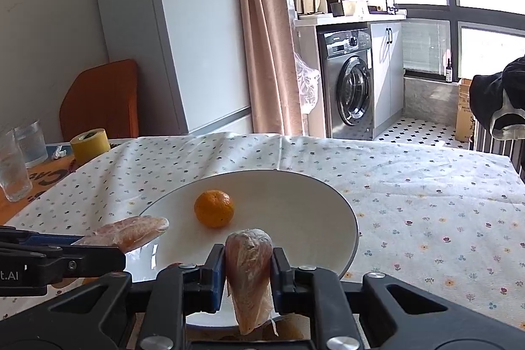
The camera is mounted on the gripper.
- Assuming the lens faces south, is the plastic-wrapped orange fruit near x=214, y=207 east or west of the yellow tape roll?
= west
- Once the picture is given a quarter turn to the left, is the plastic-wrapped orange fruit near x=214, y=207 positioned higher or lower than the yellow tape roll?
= higher
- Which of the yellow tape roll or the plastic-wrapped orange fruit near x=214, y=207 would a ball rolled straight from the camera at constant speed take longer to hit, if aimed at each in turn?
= the yellow tape roll
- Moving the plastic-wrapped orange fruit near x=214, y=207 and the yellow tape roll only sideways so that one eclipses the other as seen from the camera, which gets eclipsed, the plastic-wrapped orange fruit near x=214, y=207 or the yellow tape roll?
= the yellow tape roll
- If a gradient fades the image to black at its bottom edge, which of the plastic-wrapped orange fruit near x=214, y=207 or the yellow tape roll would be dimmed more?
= the plastic-wrapped orange fruit
